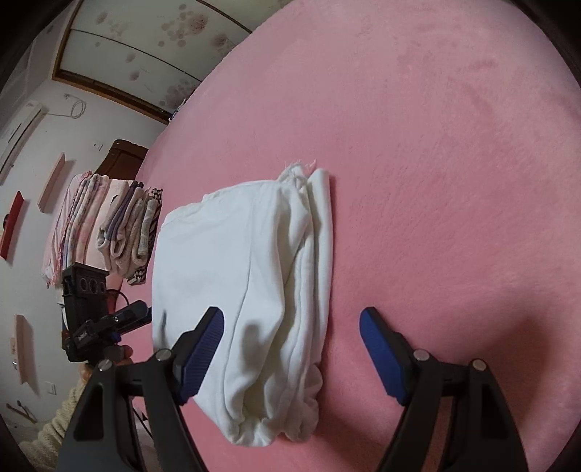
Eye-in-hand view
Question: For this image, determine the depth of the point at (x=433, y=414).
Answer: Seen from the camera, the point at (x=433, y=414) lies at a depth of 40 mm.

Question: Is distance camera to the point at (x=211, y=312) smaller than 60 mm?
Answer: no

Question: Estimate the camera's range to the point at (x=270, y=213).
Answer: The point at (x=270, y=213) appears at a camera distance of 142 mm.

